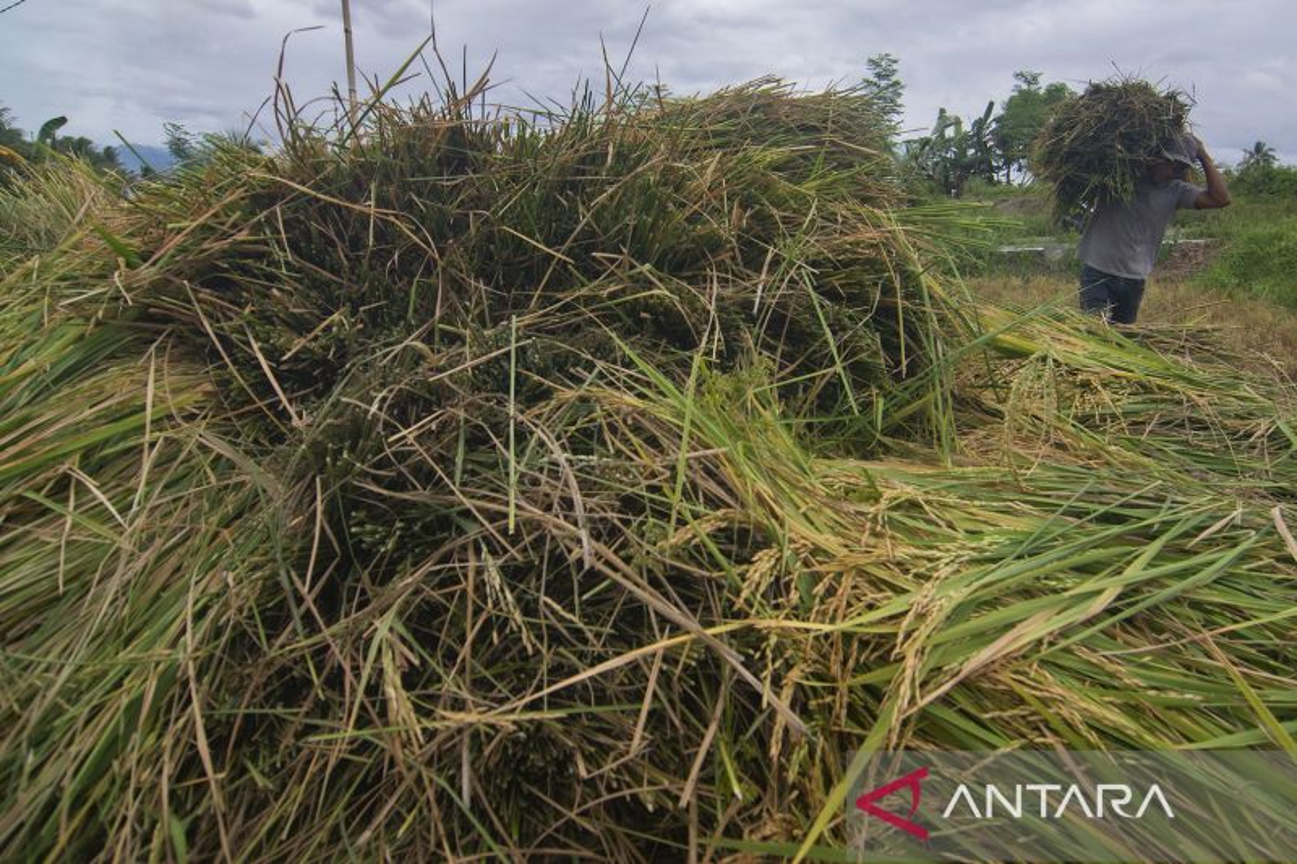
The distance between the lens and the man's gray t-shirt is 4.36 m.
